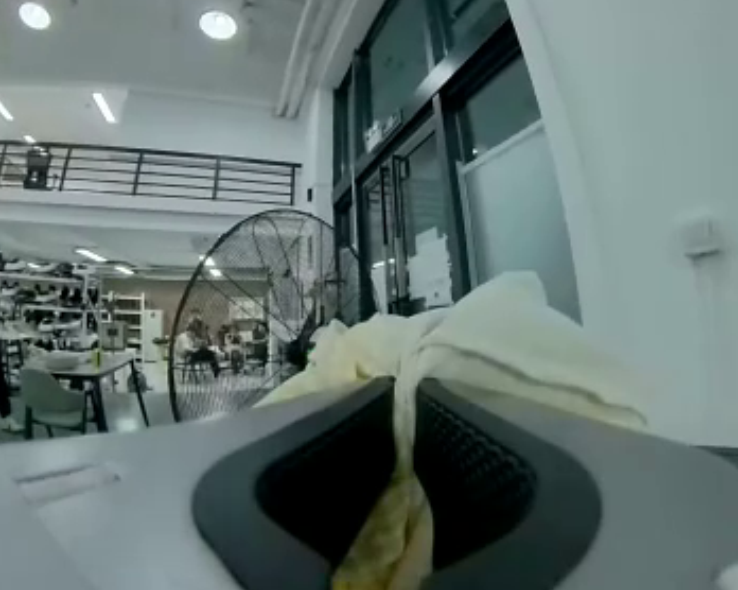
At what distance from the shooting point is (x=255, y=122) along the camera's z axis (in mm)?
4773

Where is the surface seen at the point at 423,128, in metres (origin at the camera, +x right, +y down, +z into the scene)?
(0.380, -1.211, 2.117)

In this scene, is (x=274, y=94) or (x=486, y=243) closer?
(x=486, y=243)

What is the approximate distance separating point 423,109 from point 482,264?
1.202 metres

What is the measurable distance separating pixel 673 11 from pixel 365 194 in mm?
2978

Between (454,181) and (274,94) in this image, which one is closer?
(454,181)

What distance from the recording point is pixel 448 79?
1656 millimetres

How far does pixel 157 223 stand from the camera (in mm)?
4238

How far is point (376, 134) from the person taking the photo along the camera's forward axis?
266.5 centimetres

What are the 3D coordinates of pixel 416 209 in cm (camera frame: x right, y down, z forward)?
(35.1, -63.7, 231.9)

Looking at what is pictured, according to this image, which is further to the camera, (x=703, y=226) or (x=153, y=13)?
(x=153, y=13)

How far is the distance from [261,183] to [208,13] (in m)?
2.562

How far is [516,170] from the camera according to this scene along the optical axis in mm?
1398

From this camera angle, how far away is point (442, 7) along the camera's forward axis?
74.21 inches

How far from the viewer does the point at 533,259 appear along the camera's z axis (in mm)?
1368

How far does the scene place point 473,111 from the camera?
1732 mm

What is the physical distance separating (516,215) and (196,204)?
14.506ft
